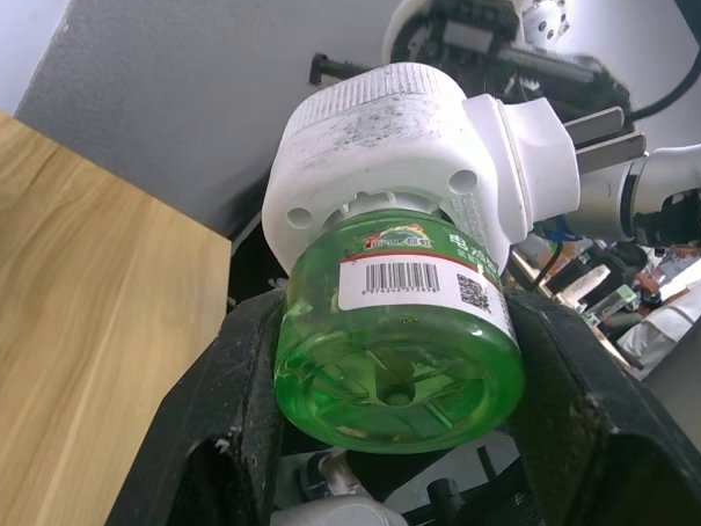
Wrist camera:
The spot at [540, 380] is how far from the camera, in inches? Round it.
roughly 3 inches
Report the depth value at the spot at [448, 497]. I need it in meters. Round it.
roughly 0.58 meters
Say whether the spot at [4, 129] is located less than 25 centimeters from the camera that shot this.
no
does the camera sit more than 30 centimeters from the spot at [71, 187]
yes
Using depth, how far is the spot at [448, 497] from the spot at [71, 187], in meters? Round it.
roughly 0.56 meters
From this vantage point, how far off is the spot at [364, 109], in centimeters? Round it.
roughly 11 centimeters
